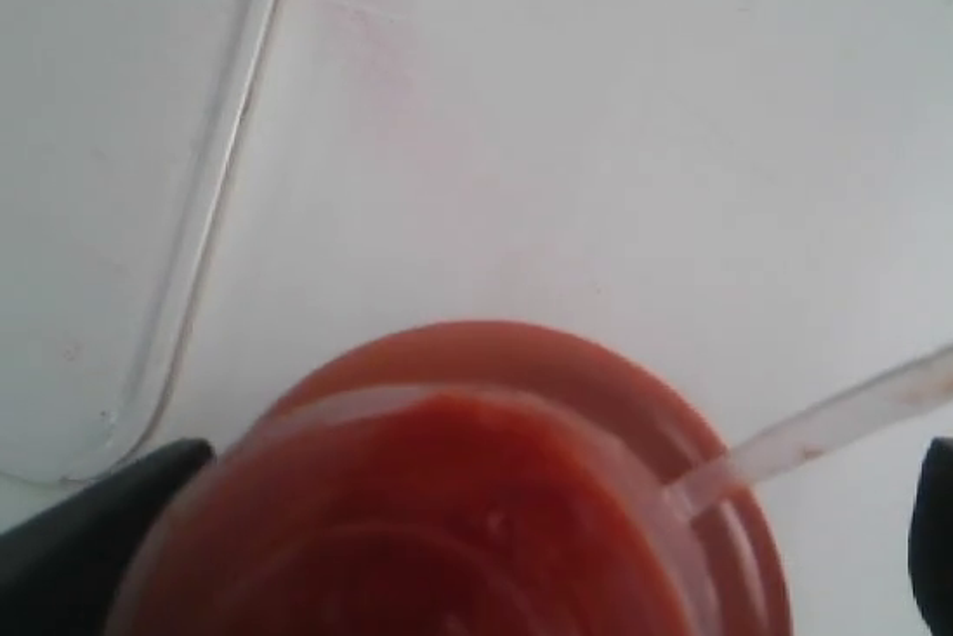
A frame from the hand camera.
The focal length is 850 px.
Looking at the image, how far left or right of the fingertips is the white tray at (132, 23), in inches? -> 5.2 to the left
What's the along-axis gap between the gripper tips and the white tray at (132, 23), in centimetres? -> 18.7
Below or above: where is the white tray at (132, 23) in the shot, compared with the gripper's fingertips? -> above
